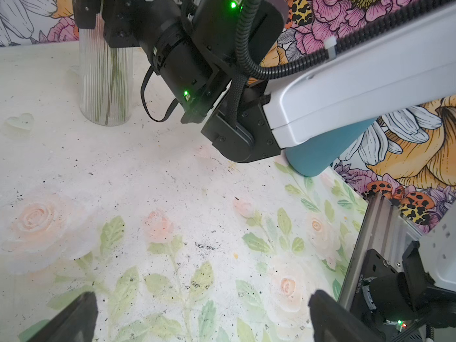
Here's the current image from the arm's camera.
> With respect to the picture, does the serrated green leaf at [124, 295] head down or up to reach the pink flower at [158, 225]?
Up
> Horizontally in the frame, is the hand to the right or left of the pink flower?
Right
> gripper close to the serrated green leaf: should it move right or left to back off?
Right
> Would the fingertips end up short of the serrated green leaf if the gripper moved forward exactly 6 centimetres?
Yep
